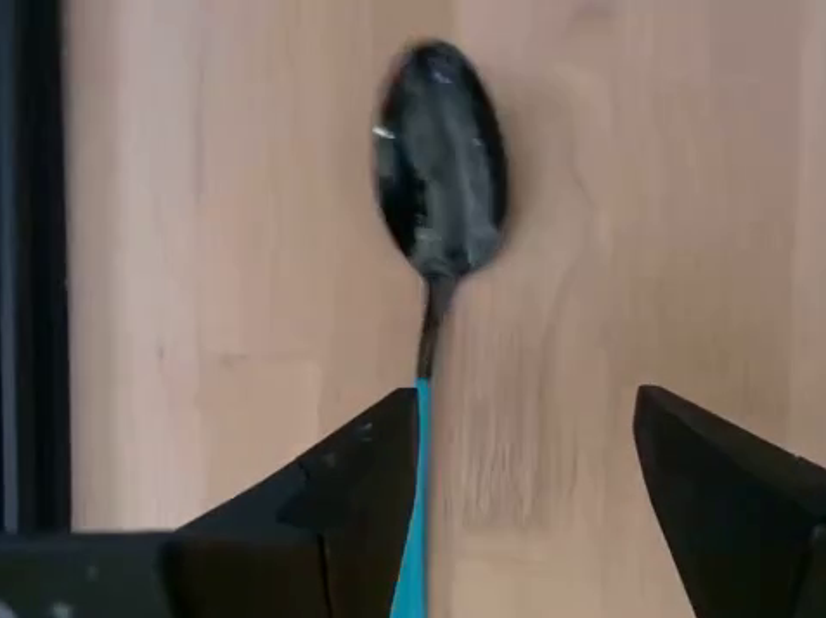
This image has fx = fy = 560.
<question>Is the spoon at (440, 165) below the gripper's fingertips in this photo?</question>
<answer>no</answer>
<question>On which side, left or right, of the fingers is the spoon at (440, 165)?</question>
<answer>left</answer>
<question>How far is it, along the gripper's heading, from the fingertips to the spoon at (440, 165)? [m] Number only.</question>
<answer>0.06</answer>
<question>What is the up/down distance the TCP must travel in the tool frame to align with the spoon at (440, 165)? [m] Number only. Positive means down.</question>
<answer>-0.04</answer>
